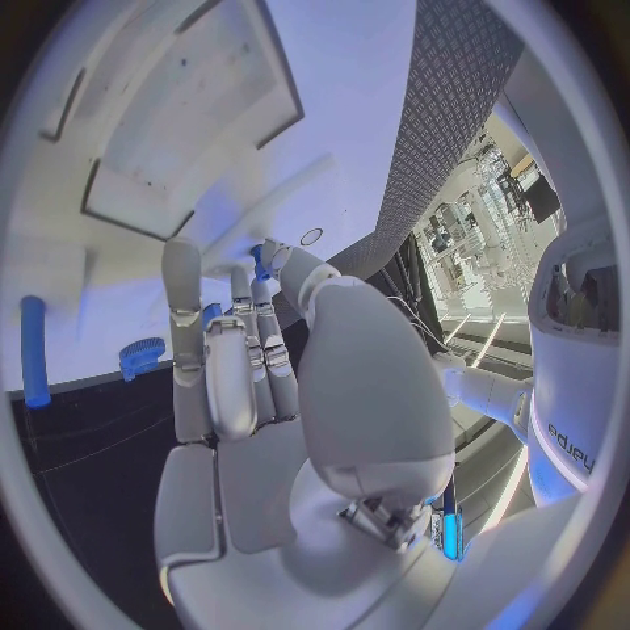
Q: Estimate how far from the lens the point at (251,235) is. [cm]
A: approximately 11.5 centimeters
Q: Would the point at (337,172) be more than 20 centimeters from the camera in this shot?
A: no
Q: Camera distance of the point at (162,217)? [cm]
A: approximately 4.9 centimeters
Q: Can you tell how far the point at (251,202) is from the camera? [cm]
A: approximately 8.9 centimeters
